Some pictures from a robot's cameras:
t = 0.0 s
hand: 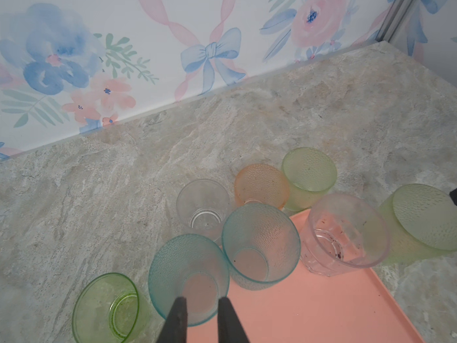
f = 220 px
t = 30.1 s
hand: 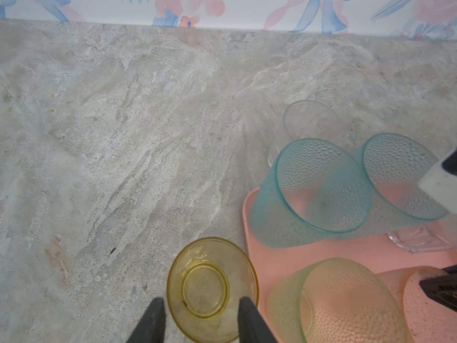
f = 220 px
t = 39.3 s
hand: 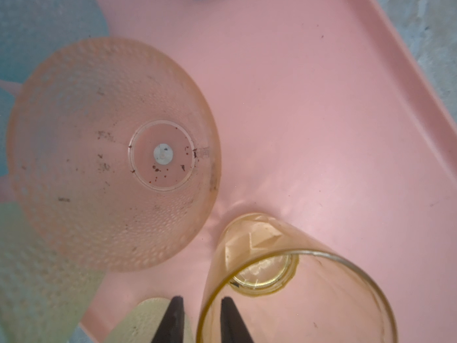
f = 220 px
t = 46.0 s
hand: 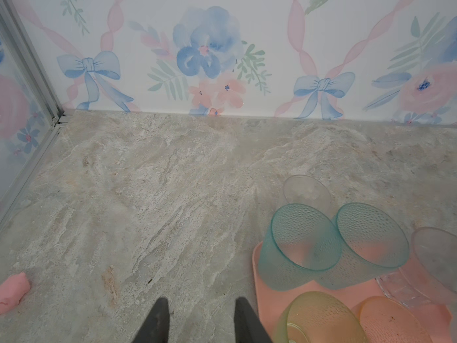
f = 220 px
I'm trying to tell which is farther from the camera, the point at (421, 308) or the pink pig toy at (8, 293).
That would be the point at (421, 308).
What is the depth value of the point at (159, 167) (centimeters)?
45.3 centimetres from the camera.
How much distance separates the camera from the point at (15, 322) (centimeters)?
Somewhere near 25.4 centimetres.
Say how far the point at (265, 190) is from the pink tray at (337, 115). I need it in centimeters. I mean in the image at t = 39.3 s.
It comes to 6.4 centimetres.
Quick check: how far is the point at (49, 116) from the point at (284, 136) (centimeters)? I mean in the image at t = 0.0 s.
Approximately 49.5 centimetres.
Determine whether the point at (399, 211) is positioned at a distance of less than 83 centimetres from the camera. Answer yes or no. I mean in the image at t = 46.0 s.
Yes
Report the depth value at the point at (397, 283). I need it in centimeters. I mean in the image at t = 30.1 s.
The camera is 20.4 centimetres from the point at (397, 283).
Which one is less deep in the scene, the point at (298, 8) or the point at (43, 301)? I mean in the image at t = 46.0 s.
It looks like the point at (43, 301) is nearer.
